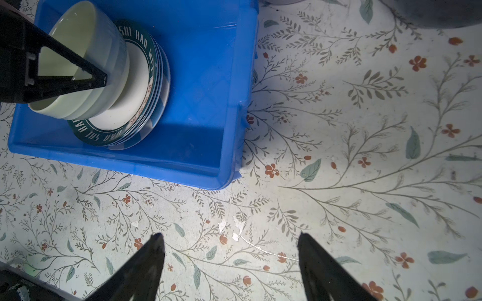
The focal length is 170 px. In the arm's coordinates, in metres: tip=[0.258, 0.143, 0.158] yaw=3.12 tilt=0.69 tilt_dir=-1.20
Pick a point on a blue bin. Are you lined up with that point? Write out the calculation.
Blue bin: pixel (189, 152)
Where the gripper would land if lowered straight down: (262, 203)
Offset right in the image ≈ -0.111 m
Offset up in the image ≈ 0.070 m
Image right, in the arm's axes = (cos(yaw), sin(yaw)) = (cos(3.12), sin(3.12)) = (-1.000, 0.022)
Image up, in the arm's axes = (-sin(yaw), cos(yaw)) = (-0.022, -1.000)
Move = offset right × image right + offset up × image up = -0.111 × (-1.000, 0.022) + 0.070 × (-0.022, -1.000) = (0.109, -0.072) m
Goal = tip + move = (0.258, 0.143) + (0.109, -0.072) = (0.367, 0.071) m
Distance to move = √(0.109² + (-0.072)²) = 0.131 m
Lined up (within 0.02 m)? 0.131 ≥ 0.02, so no
